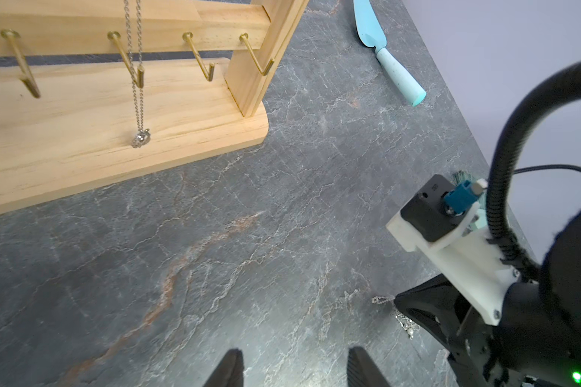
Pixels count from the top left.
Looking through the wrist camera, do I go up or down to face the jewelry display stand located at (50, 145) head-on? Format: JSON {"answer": "up"}
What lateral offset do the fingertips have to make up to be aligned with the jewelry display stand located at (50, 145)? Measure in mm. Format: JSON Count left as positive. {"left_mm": 158}
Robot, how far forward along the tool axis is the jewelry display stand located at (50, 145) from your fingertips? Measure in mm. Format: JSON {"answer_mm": 106}
